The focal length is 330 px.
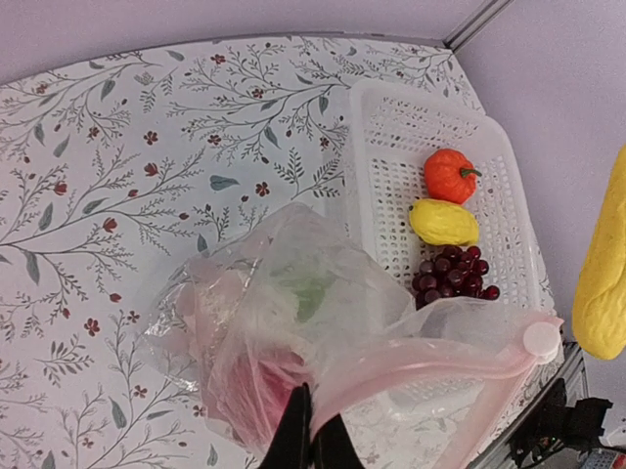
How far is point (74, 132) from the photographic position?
304 mm

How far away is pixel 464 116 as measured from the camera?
0.386 m

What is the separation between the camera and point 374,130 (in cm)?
39.9

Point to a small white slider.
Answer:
(540, 338)

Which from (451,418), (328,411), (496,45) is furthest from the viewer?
(496,45)

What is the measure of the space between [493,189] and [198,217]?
0.393 metres

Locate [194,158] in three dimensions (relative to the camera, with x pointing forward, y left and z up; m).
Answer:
(0.350, 0.128, 0.080)

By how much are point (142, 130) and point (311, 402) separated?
0.354 metres

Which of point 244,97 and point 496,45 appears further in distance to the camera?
point 496,45

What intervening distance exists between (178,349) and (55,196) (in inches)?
8.22

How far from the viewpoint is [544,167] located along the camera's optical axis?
0.548 metres

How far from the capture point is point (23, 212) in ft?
0.869

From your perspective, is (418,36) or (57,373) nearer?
(57,373)

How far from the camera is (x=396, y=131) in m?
0.405

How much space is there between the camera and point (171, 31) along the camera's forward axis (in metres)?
0.368

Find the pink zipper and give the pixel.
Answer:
[421, 366]

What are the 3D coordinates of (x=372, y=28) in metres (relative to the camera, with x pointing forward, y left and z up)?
(0.524, -0.113, 0.367)

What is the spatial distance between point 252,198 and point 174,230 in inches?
3.64

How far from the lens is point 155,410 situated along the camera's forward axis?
27.3 centimetres
